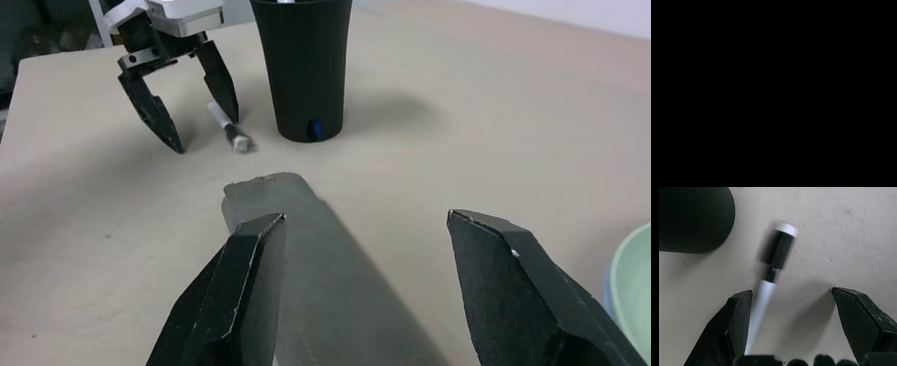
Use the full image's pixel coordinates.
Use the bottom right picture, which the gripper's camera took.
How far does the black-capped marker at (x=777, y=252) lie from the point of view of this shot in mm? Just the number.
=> 107
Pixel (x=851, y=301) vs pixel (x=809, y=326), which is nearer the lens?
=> pixel (x=851, y=301)
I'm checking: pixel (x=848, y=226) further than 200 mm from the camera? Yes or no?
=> No
